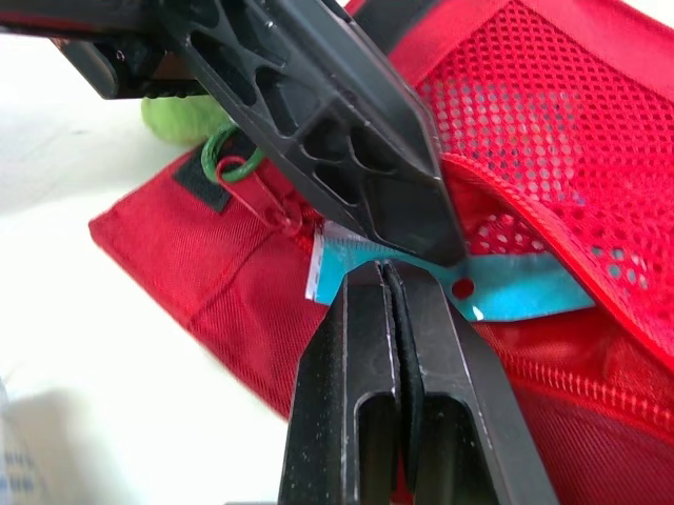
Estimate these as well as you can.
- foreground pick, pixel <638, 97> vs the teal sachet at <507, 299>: the teal sachet at <507, 299>
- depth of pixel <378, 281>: 8.3 cm
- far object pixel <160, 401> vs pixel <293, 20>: pixel <160, 401>
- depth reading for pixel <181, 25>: 7.7 cm
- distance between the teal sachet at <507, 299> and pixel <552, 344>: 1.3 cm
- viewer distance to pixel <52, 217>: 12.7 cm
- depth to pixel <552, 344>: 8.6 cm
